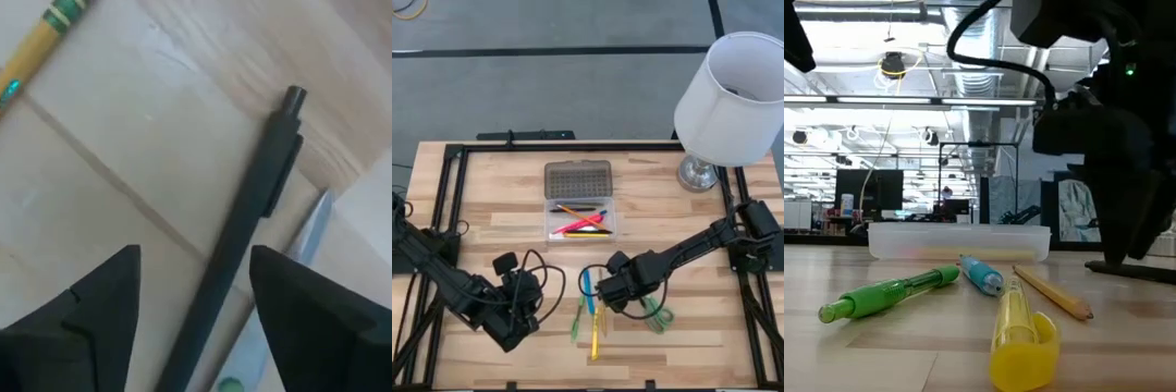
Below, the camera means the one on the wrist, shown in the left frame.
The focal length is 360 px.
left or right from the gripper to the black pen at pixel (242, 222)	Right
lens-to-black pen at pixel (242, 222) distance	5 inches
